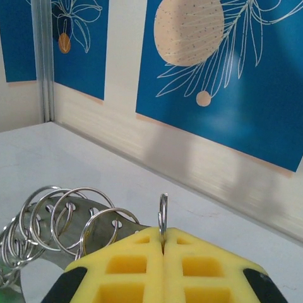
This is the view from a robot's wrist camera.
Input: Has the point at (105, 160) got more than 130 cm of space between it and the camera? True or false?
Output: False.
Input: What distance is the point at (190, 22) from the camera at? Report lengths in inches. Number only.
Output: 20.4
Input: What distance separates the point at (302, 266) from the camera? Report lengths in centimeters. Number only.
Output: 42.9
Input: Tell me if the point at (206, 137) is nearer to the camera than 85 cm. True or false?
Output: True.
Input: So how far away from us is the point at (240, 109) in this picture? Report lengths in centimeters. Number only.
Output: 50.8
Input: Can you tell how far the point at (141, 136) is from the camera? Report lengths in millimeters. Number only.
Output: 694
